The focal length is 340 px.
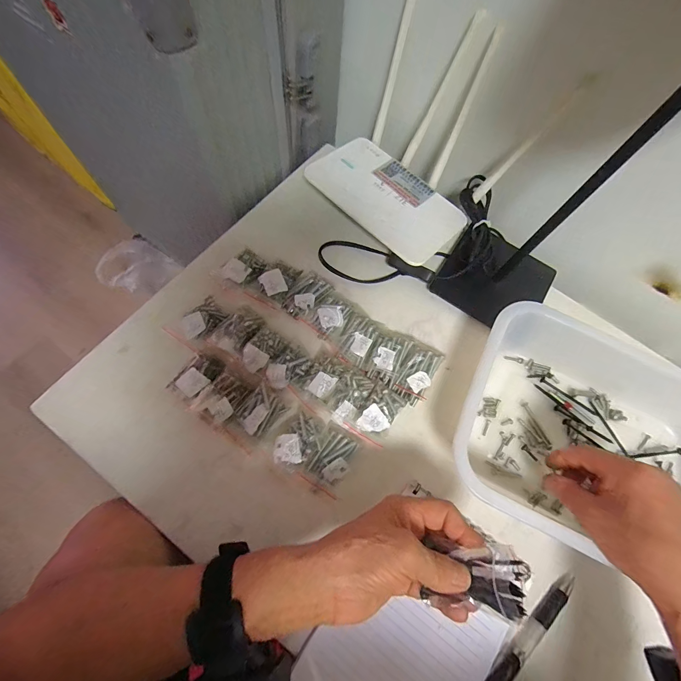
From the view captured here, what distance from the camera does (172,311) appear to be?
38.2 centimetres

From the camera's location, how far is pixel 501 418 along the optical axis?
0.381 m

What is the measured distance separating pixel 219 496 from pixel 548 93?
0.561 metres

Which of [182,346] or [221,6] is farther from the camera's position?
[182,346]

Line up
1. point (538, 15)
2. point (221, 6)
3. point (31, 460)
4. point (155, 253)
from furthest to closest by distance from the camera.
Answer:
point (31, 460) → point (155, 253) → point (538, 15) → point (221, 6)

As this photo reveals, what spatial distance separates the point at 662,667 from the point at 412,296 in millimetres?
383

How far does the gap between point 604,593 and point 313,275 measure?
441 mm

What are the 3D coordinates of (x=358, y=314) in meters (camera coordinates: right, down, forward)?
(0.021, -0.030, 0.397)

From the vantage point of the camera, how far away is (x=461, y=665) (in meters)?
0.305

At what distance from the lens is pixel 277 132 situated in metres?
0.414

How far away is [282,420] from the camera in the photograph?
35.8cm

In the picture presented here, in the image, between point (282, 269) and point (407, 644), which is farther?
point (282, 269)

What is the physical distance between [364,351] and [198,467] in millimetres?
209

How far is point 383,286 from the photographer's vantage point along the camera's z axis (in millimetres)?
426

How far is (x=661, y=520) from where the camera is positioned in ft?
0.797

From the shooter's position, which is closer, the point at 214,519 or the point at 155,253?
the point at 214,519

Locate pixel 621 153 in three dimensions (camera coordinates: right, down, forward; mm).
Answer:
(215, -144, 261)

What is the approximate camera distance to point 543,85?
382mm

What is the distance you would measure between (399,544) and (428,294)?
0.935 ft

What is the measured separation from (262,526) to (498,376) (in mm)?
302

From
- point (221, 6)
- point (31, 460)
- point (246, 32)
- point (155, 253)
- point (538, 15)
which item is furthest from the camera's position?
point (31, 460)

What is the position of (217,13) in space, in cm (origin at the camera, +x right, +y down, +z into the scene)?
(-10.2, -27.0, 28.1)

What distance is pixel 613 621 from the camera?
12.79 inches
